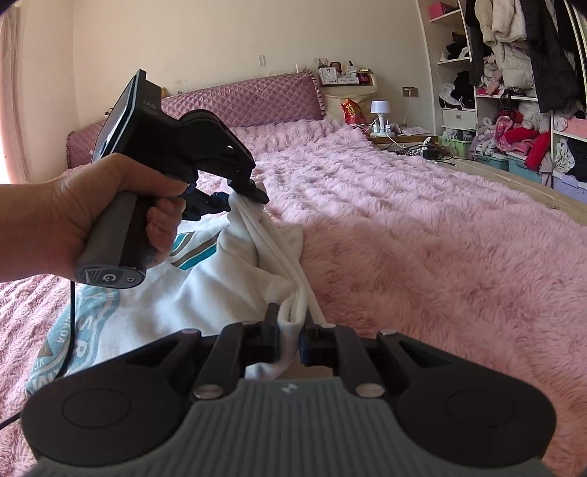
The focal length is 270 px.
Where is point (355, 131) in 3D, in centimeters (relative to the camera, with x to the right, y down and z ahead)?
(30.1, -52.2, 114.9)

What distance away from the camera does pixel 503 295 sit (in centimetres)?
15.8

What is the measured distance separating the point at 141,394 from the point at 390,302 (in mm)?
174

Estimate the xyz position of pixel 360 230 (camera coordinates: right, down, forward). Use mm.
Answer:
(80, -17, 303)

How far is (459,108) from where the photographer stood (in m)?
1.771

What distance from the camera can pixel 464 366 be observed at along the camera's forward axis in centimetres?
6.0

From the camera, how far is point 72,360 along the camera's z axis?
0.157 m

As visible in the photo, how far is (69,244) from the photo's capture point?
11.8cm

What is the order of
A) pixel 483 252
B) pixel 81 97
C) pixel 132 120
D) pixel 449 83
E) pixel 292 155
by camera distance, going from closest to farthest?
pixel 132 120 → pixel 483 252 → pixel 292 155 → pixel 81 97 → pixel 449 83

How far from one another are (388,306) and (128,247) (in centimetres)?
17.4

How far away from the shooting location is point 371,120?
5.409 feet

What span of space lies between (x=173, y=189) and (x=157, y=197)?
0.041ft

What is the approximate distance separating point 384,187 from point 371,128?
3.273 ft

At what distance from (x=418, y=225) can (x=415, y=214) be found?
0.032 meters

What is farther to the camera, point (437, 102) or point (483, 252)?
point (437, 102)

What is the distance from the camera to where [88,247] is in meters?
0.124

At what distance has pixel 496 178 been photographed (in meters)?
0.665

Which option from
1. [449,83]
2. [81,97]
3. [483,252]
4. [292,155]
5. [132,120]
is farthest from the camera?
[449,83]

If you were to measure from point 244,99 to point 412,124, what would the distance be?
4.654ft

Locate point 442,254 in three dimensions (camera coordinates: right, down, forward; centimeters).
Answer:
(14.4, 0.8, 22.9)

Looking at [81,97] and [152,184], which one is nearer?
[152,184]

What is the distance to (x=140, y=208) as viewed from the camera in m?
0.156

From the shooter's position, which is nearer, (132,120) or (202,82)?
(132,120)
